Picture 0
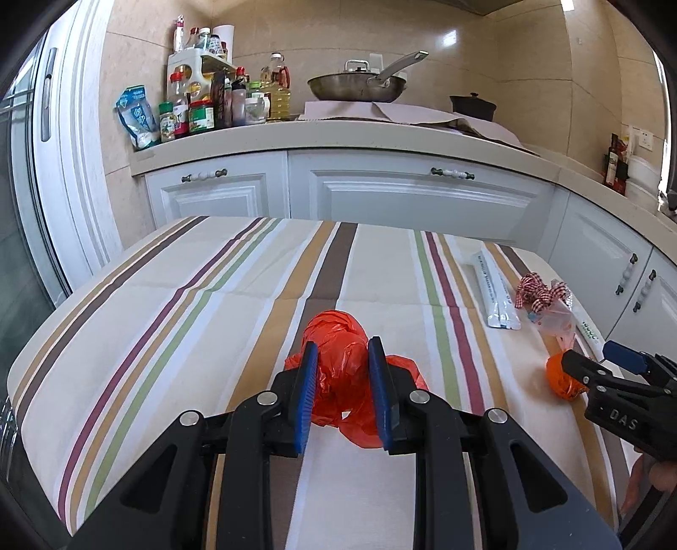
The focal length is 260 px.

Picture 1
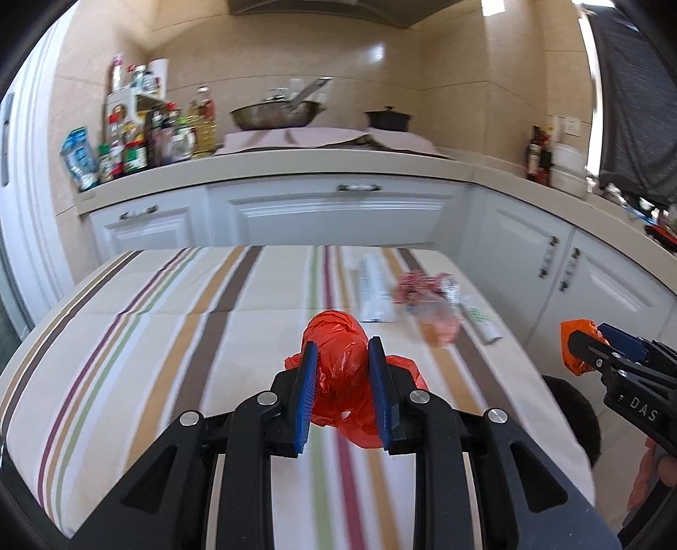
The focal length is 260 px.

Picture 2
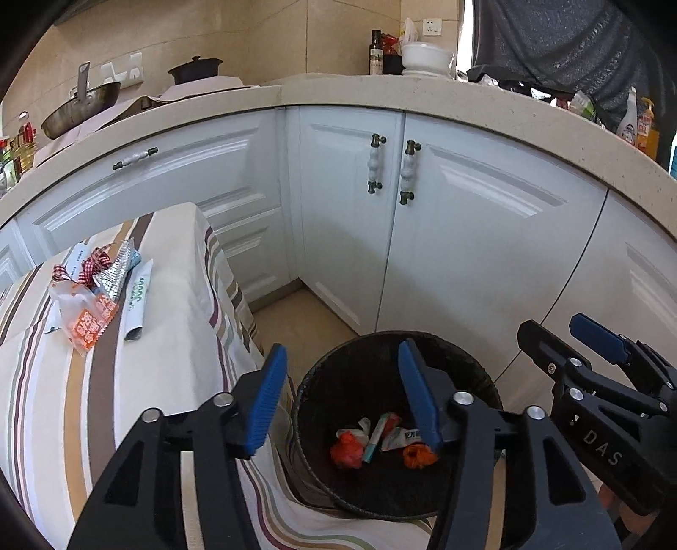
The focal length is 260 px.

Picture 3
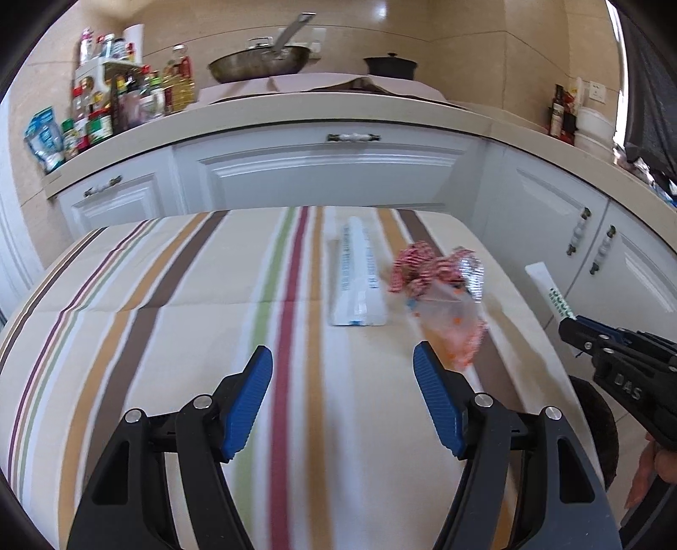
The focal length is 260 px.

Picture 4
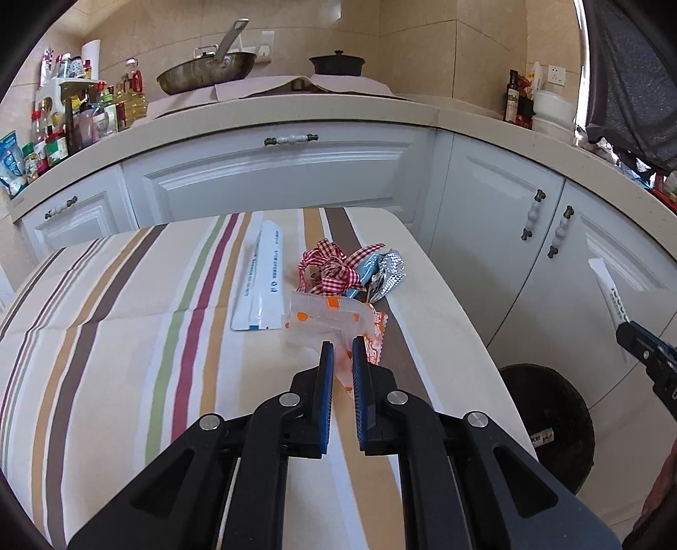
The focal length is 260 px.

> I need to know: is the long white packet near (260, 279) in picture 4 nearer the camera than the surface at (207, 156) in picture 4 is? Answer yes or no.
yes
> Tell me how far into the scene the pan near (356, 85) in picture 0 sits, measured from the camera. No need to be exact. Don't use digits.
fifty-seven centimetres
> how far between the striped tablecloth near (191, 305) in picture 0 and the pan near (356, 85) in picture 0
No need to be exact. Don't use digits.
seventy centimetres
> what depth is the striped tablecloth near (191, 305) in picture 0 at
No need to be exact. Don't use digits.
twenty-five centimetres
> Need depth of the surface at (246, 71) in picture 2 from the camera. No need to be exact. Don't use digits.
eighty-three centimetres
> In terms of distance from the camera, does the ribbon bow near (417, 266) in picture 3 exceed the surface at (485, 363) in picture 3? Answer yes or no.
yes
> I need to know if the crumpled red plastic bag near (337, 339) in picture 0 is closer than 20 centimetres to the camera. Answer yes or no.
yes
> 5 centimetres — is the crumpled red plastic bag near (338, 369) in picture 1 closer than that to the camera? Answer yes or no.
no
